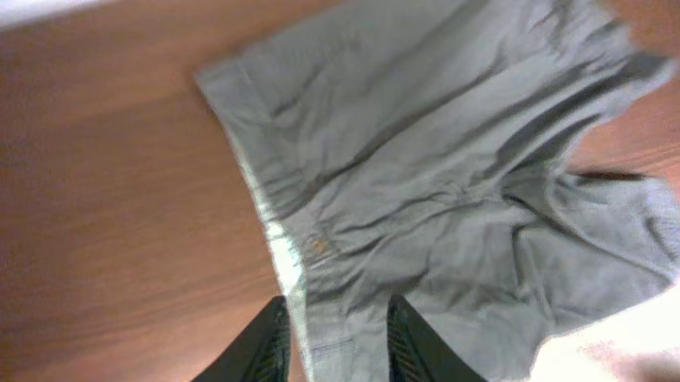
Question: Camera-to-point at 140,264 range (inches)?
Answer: Approximately 16.2 inches.

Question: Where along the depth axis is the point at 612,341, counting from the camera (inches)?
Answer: Approximately 16.5 inches.

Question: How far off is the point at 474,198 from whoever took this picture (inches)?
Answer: Approximately 16.8 inches.

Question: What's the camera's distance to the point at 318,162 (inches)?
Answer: Approximately 16.9 inches.

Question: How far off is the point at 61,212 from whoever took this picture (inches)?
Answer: Approximately 16.3 inches.

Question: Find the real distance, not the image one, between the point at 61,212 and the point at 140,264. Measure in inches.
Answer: Approximately 4.6 inches.

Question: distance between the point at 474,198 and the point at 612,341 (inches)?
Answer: Approximately 9.6 inches.

